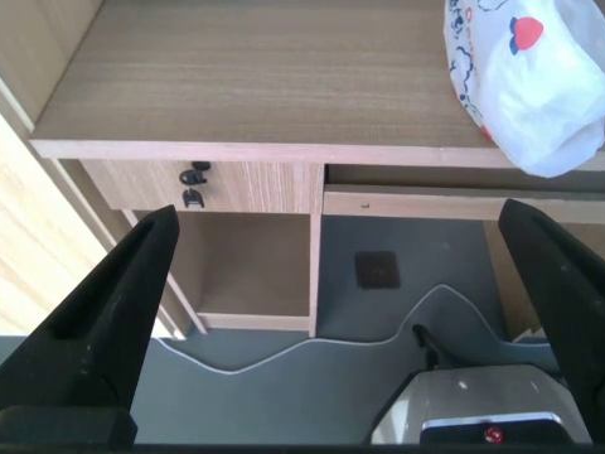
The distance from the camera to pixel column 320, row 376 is 99 cm.
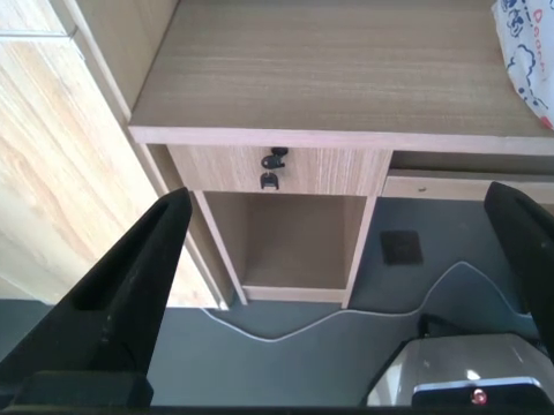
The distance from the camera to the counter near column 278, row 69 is 50 cm.
